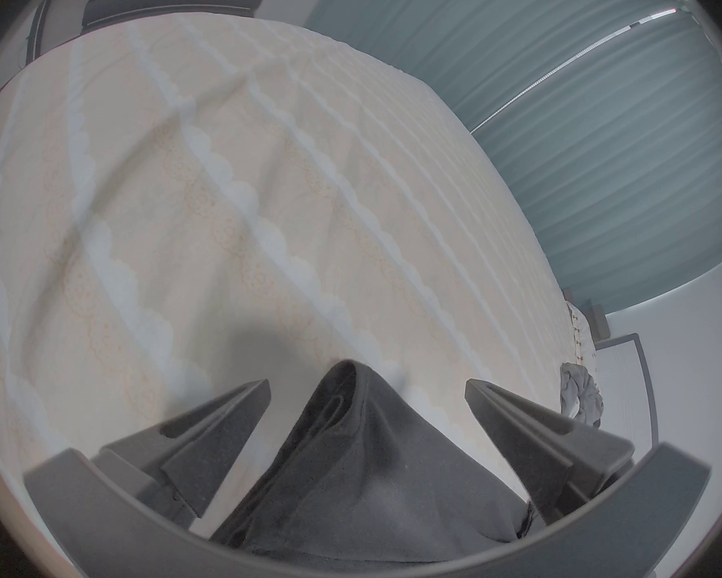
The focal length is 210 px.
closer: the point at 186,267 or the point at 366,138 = the point at 186,267
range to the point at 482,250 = 28.5 centimetres
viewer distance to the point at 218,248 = 9.3 centimetres
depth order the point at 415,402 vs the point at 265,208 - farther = the point at 415,402
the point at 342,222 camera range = 14.6 centimetres
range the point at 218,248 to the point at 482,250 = 31.8 centimetres
